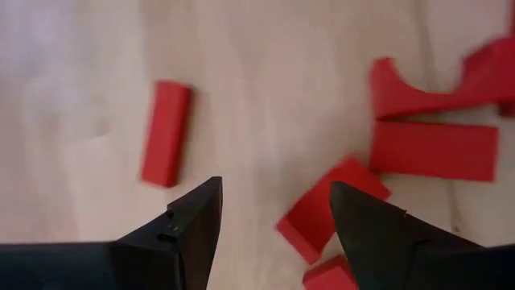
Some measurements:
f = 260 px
**Turn the picture a quarter turn counterclockwise: would the small rectangular block seen at 172,93 be below or above the curved red block seen at 487,87?**
Below.

**Setting something down next to the curved red block seen at 487,87 but not between the small rectangular block seen at 172,93 and the curved red block seen at 487,87, which side of the curved red block seen at 487,87 should it go, right or left?**
Right.

